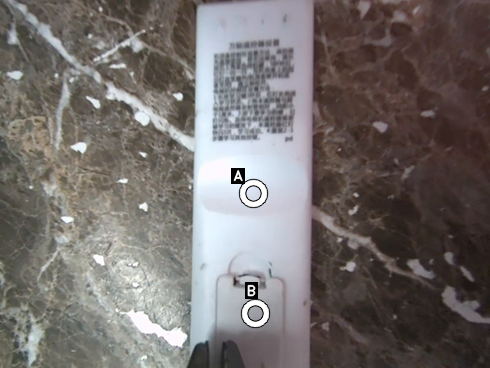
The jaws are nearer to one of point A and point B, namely point B.
